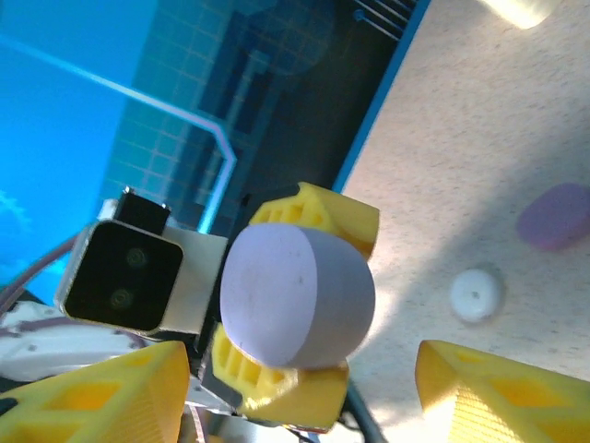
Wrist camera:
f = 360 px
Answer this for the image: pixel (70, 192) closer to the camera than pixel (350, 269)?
no
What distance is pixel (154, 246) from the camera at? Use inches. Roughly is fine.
6
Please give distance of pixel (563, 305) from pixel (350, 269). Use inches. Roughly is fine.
11
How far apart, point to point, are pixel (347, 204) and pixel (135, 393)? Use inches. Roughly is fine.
3
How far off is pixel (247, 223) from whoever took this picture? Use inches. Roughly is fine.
6
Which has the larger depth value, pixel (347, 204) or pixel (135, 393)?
pixel (347, 204)
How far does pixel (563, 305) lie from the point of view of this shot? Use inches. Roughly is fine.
11
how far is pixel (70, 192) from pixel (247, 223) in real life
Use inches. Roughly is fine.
24
